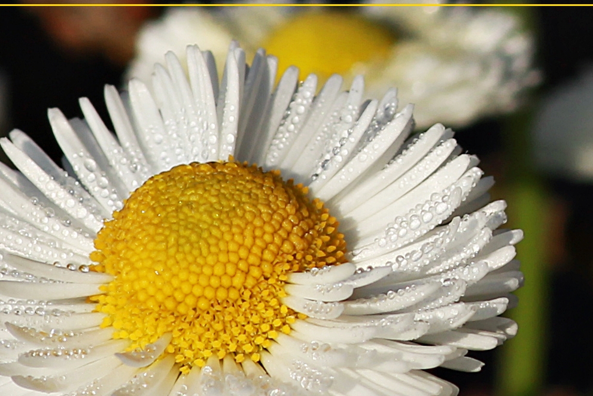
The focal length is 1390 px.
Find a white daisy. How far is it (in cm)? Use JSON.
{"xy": [217, 285], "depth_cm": 6.0}
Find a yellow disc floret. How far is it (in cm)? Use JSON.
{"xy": [210, 258], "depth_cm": 6.0}
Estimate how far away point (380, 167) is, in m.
0.062
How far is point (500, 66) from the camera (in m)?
0.083
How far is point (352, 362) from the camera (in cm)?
5.7
